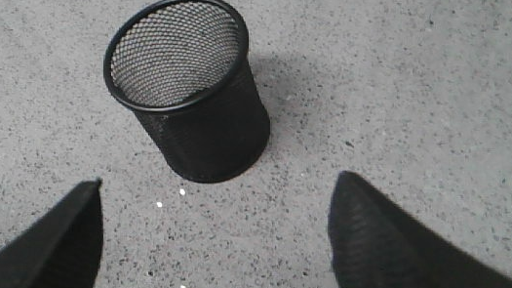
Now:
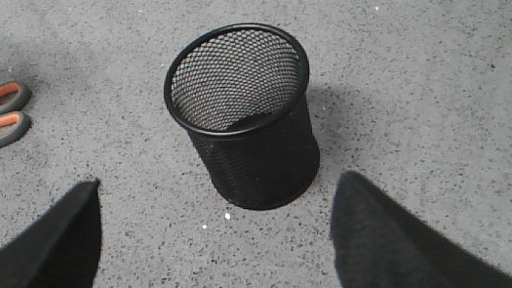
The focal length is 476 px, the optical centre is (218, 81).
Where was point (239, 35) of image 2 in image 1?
[178, 8]
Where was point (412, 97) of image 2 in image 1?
[355, 58]
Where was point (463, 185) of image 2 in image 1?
[407, 140]
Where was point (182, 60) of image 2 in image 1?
[121, 37]
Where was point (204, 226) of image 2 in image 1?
[159, 203]
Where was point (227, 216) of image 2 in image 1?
[182, 192]
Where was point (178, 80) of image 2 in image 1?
[119, 59]
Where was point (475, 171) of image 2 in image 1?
[418, 126]
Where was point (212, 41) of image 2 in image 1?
[151, 16]
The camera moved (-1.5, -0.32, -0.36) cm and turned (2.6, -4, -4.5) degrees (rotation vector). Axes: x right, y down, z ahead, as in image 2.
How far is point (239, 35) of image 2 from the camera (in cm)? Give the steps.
In image 1: (178, 8)
Lens distortion: small
Without the rotation = (178, 8) rotated by (-2.6, 4, 4.5) degrees = (216, 29)
Parallax in x = 216 - 239 = -23 px
Pixels from centre = 216 - 218 = -2 px
Depth = (focal length * move right - pixels from centre * move ahead) / parallax = (476 * (-1.5) - (-2) * (-0.36)) / (-23) = (-714 - 0.72) / (-23) = -714.72 / (-23) = 31.1 cm
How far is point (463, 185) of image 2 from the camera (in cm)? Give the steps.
In image 1: (407, 140)
Lens distortion: small
Without the rotation = (407, 140) rotated by (-2.6, 4, 4.5) degrees = (442, 181)
Parallax in x = 442 - 463 = -21 px
Pixels from centre = 442 - 218 = 224 px
Depth = (focal length * move right - pixels from centre * move ahead) / parallax = (476 * (-1.5) - 224 * (-0.36)) / (-21) = (-714 - (-80.64)) / (-21) = -633.36 / (-21) = 30.2 cm
